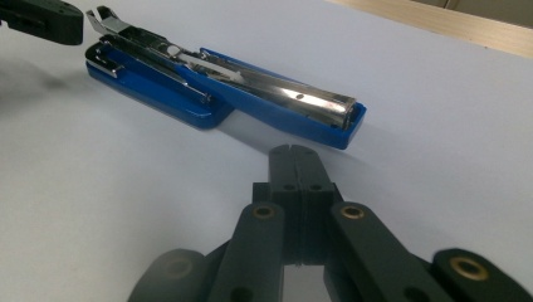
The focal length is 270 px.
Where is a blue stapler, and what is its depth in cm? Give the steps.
Location: (199, 84)
Edge pixels: (202, 128), (228, 57)
Size in pixels = √((228 - 202)² + (128 - 57)²) = 76 px
Real size ≈ 4.7 cm
Distance from the camera = focal length · real size / size in pixels = 270 · 4.7 / 76 = 16.7 cm
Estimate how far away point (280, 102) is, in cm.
14.0
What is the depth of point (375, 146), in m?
0.16
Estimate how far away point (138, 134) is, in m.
0.18
